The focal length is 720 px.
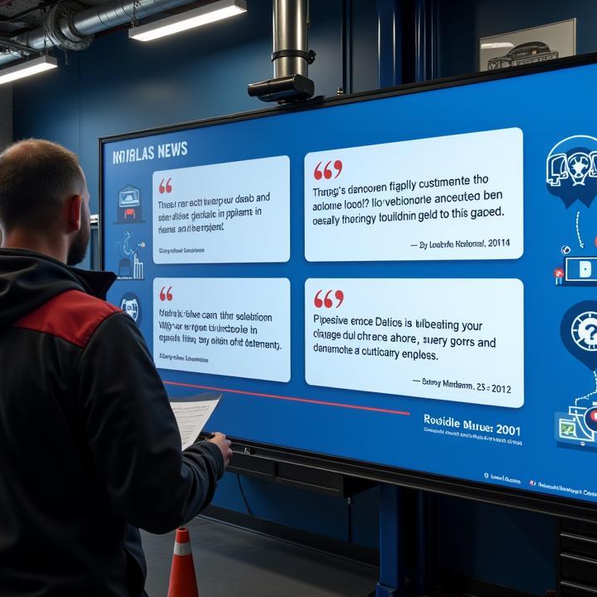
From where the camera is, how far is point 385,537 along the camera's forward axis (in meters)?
3.26

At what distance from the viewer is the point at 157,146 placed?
336 centimetres

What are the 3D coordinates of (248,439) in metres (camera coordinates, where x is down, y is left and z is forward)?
(0.60, 0.21, 3.06)

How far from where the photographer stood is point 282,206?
9.63 ft

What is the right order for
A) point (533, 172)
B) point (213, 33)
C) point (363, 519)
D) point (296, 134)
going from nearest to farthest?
point (533, 172), point (296, 134), point (363, 519), point (213, 33)

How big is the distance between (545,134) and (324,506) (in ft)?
7.87

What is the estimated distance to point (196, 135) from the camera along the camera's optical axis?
10.6 feet

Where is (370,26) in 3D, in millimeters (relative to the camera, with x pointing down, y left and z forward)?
(-1425, -375, 3775)

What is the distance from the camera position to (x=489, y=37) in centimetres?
340

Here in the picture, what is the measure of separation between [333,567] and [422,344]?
1687 millimetres

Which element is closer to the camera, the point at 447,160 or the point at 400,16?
the point at 447,160

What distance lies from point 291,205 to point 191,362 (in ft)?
2.87

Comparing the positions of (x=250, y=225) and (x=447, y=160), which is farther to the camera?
(x=250, y=225)

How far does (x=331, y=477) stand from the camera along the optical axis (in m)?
2.79

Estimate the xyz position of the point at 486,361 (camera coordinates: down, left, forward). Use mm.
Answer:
(211, -633, 2437)

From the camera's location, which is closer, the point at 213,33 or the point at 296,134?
the point at 296,134

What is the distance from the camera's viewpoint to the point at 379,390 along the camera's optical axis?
269cm

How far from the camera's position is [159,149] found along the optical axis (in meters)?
3.35

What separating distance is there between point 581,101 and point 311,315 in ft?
4.04

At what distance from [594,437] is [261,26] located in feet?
10.3

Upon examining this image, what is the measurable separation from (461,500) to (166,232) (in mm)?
1896

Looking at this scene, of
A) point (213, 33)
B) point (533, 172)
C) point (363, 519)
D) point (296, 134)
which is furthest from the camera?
point (213, 33)

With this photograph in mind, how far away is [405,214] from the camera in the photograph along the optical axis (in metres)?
2.63
